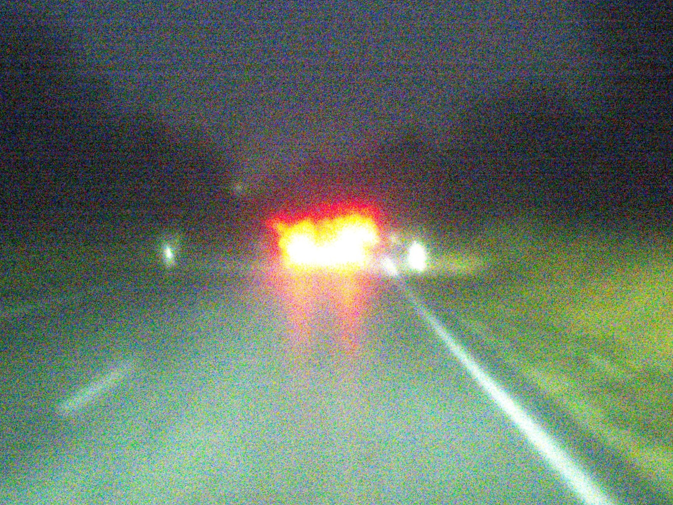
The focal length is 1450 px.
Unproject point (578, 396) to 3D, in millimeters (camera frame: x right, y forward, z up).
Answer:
(2226, 13371, -1315)

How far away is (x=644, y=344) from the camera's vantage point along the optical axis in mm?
20489

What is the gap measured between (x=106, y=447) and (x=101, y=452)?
118 mm

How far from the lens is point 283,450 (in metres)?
10.1

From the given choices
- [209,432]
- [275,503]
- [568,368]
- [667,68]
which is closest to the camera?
[275,503]

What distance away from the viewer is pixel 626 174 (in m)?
38.3

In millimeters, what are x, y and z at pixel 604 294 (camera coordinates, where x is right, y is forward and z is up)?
(5117, 27682, -786)

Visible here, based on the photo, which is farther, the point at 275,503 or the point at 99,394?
the point at 99,394

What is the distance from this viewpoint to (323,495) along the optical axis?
27.4 feet

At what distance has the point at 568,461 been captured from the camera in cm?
960

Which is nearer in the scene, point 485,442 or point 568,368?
point 485,442

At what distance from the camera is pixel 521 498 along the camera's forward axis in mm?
8163

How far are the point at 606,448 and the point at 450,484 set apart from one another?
1.98 metres

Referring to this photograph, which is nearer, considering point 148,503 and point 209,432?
point 148,503

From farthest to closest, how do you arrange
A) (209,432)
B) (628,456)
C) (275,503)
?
(209,432)
(628,456)
(275,503)

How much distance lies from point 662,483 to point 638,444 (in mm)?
1453

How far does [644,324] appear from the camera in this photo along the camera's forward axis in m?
22.7

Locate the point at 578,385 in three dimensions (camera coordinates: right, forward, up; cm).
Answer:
(233, 1396, -127)

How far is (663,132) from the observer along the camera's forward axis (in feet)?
99.5

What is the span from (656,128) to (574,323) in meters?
7.24

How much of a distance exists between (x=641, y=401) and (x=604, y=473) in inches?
171

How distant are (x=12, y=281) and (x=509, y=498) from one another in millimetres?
31504

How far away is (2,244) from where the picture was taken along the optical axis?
44660 millimetres
